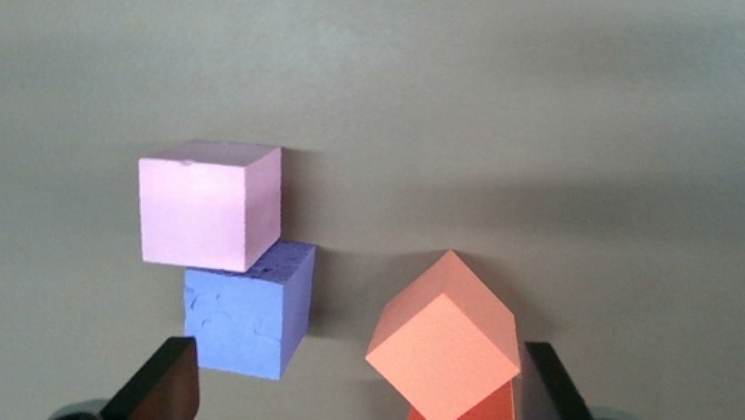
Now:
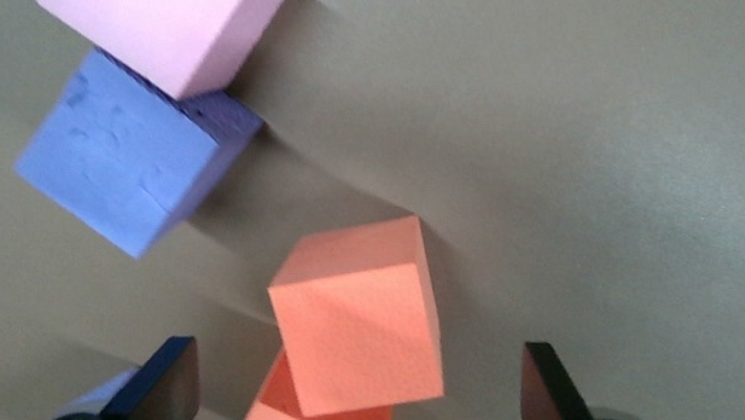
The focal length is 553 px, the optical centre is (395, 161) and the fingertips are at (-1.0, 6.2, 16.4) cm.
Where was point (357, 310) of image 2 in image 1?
[426, 342]
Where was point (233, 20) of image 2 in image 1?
[251, 205]
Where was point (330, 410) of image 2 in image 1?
[453, 418]
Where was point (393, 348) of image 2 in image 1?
[465, 355]
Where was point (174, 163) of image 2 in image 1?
[266, 310]
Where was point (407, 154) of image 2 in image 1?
[418, 213]
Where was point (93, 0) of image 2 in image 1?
[170, 243]
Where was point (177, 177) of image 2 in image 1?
[273, 317]
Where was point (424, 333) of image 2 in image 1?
[480, 335]
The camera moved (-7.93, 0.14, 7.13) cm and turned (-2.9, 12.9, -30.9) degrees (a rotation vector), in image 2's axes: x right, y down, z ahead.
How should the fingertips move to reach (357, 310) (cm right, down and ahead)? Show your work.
In image 1: (426, 342)
Lens distortion: small
With the camera's turn undone = (426, 342) rotated by (2.9, -12.9, 30.9) degrees = (215, 275)
Shift in x = 215 - 357 = -142 px
Pixels from centre = 215 - 395 = -180 px
Depth = (focal length × move right - pixels from centre × move ahead) / shift = (553 × (-7.93) - (-180) × 7.13) / (-142) = (-4385.29 - (-1283.4)) / (-142) = -3101.89 / (-142) = 21.8 cm
Right of the camera = (x - centre x) × depth / focal length = (357 - 395) × 21.8 / 553 = -1.5 cm
Down from the camera = (y - centre y) × depth / focal length = (310 - 161) × 21.8 / 553 = 5.9 cm
Offset = (right, down, depth) - fingertips = (-1.5, 5.9, 21.8) - (-1.0, 6.2, 16.4) = (-0.5, -0.3, 5.4) cm
Would closing now pinch that exact spot? no
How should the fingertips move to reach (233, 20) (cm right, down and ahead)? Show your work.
In image 1: (251, 205)
Lens distortion: small
With the camera's turn undone = (251, 205) rotated by (2.9, -12.9, 30.9) degrees = (118, 58)
Shift in x = 118 - 233 = -115 px
Pixels from centre = 118 - 395 = -277 px
Depth = (focal length × move right - pixels from centre × move ahead) / shift = (553 × (-7.93) - (-277) × 7.13) / (-115) = (-4385.29 - (-1975.01)) / (-115) = -2410.28 / (-115) = 21.0 cm
Right of the camera = (x - centre x) × depth / focal length = (233 - 395) × 21.0 / 553 = -6.2 cm
Down from the camera = (y - centre y) × depth / focal length = (20 - 161) × 21.0 / 553 = -5.4 cm
Offset = (right, down, depth) - fingertips = (-6.2, -5.4, 21.0) - (-1.0, 6.2, 16.4) = (-5.2, -11.6, 4.6) cm
Would closing now pinch that exact spot? no
